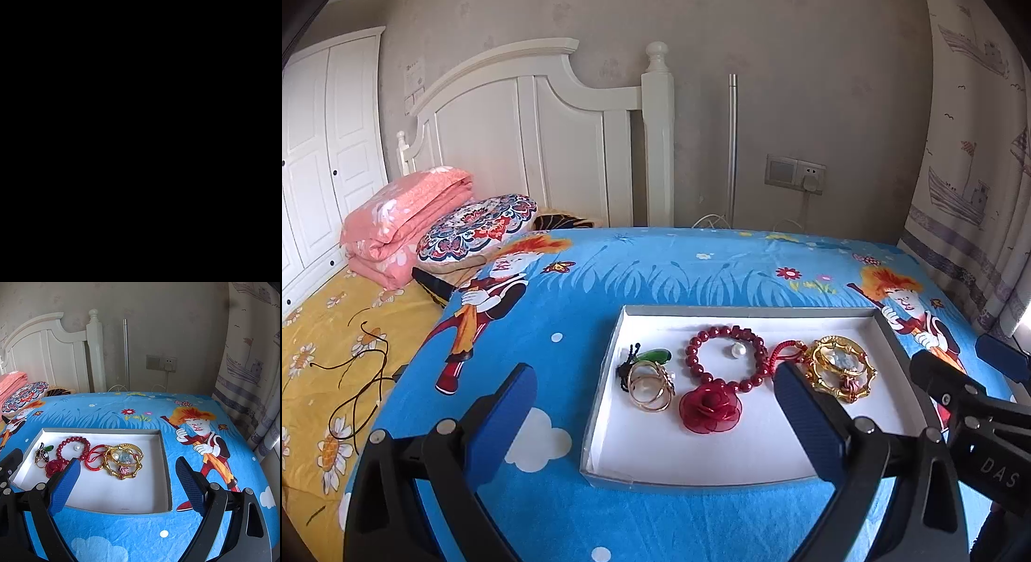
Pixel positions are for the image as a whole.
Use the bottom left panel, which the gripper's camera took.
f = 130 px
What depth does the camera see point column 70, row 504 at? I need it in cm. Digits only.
16.6

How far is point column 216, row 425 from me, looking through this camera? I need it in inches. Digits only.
13.8

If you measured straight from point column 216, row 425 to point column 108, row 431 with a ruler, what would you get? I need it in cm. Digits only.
30.5

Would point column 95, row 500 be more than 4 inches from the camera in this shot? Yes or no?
yes

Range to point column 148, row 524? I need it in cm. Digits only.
15.4

